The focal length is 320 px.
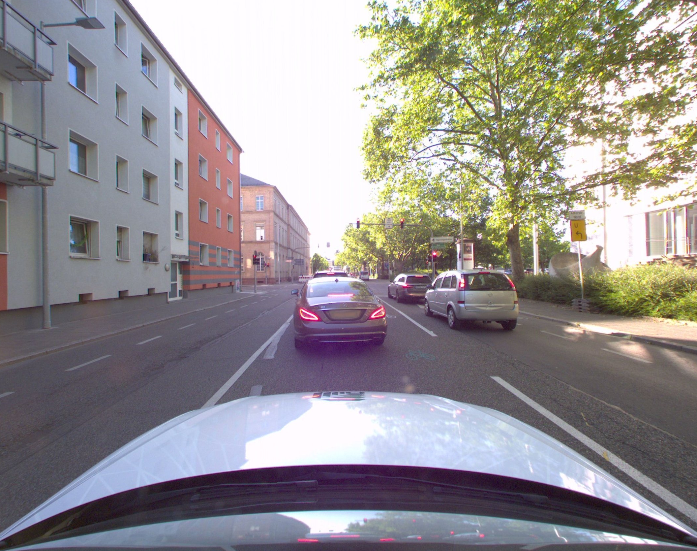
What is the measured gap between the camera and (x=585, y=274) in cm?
1345

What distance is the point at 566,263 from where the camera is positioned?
15003 mm

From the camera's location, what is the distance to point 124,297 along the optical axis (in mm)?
12567

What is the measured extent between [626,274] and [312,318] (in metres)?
10.5

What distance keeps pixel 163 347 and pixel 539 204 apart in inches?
712

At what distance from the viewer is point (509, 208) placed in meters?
15.3

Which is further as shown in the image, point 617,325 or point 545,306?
point 545,306

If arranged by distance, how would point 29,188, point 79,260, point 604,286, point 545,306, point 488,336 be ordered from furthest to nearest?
point 545,306
point 604,286
point 79,260
point 29,188
point 488,336

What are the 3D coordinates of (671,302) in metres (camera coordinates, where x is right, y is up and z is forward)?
(8.64, -0.69, 9.07)

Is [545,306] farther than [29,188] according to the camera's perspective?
Yes

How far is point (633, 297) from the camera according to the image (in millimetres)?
9803

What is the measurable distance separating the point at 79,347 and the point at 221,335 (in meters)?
3.08

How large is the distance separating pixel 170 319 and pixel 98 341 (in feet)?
12.0

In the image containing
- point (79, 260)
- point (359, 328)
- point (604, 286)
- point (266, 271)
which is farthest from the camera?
point (266, 271)

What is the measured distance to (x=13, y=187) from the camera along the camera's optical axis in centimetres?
793

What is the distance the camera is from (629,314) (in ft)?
33.0

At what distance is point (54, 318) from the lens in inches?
369

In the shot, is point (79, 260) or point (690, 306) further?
point (79, 260)

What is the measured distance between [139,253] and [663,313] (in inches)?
712

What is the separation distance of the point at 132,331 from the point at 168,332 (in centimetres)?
122

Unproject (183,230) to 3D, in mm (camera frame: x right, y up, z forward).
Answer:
(-9241, 2475, 17276)

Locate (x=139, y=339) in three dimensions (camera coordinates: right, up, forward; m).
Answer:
(-5.37, -1.60, 7.93)

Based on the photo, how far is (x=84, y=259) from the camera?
10284mm
